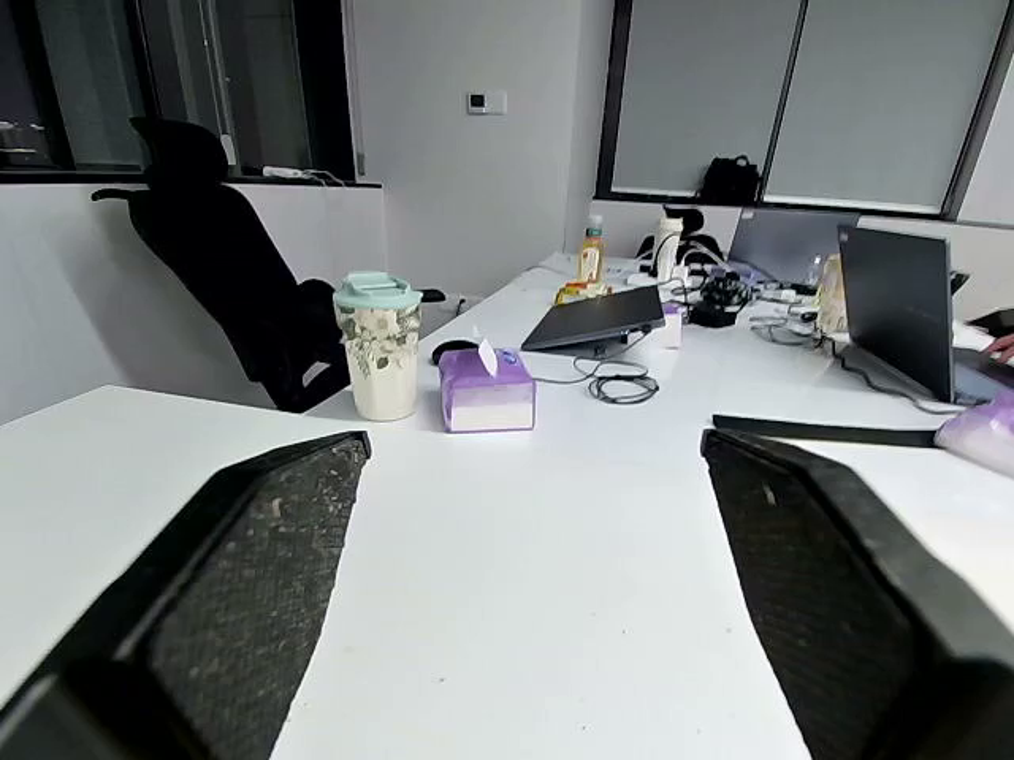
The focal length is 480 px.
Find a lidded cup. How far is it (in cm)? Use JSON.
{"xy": [379, 345], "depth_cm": 49.4}
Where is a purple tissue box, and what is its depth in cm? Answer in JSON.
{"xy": [487, 391], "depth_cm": 51.4}
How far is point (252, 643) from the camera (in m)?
0.061
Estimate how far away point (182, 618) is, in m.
0.050
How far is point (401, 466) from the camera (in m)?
0.457
